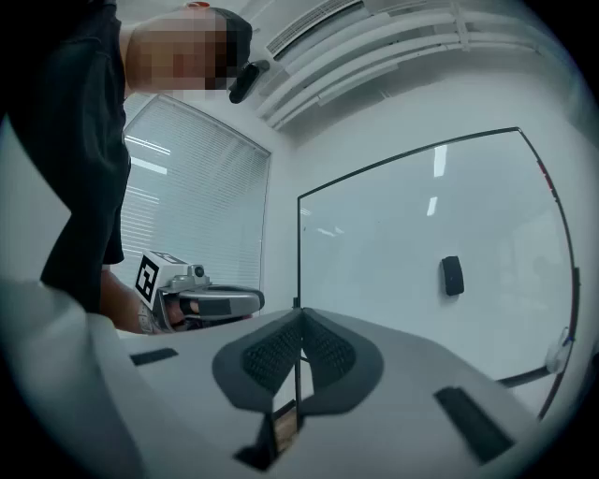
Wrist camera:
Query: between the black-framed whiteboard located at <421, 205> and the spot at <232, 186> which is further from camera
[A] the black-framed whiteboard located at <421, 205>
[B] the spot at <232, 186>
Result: [B] the spot at <232, 186>
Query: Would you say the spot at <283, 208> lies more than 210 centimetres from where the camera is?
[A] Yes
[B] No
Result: [B] No
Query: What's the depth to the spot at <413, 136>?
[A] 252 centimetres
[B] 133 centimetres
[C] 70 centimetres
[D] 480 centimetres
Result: [C] 70 centimetres
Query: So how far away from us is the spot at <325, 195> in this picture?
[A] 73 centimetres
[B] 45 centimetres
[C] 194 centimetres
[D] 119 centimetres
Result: [A] 73 centimetres
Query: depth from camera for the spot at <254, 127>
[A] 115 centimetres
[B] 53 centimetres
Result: [A] 115 centimetres
